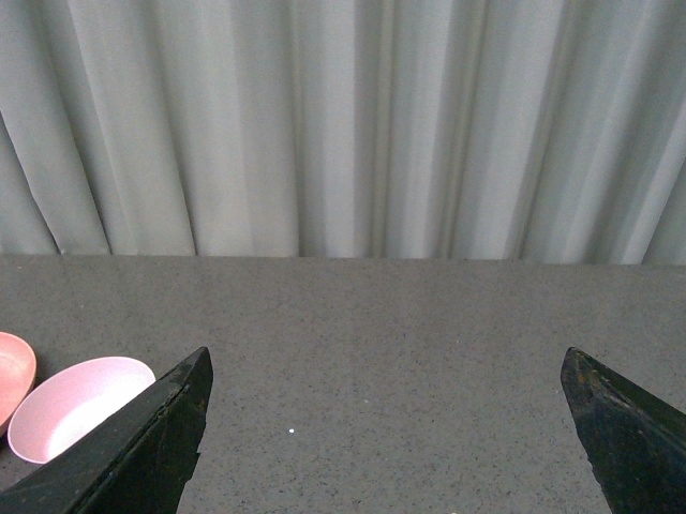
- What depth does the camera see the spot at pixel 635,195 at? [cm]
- 68.0 centimeters.
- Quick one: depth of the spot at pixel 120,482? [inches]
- 2.6 inches from the camera.
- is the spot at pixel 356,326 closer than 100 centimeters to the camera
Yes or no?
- yes
